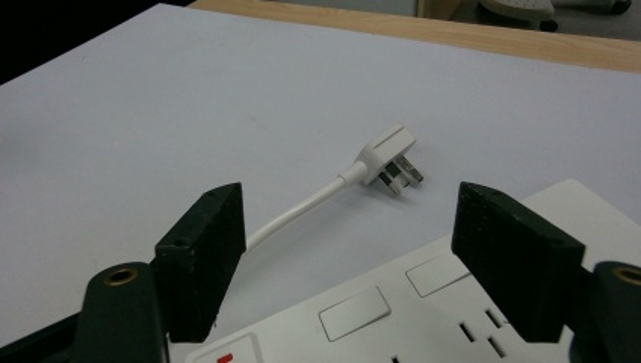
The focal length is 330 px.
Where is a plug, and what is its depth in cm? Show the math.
Position in the image: (381, 155)
Opposite edges: (376, 138), (403, 187)
Span in pixels = √((403 - 376)² + (187 - 138)²) = 56 px
Physical span ≈ 3.5 cm
Distance = focal length × physical span / span in pixels = 330 × 3.5 / 56 = 20.6 cm
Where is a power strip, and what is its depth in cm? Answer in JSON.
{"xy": [413, 313], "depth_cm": 13.9}
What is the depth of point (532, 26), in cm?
145.9
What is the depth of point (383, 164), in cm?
19.3
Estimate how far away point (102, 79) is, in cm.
39.6
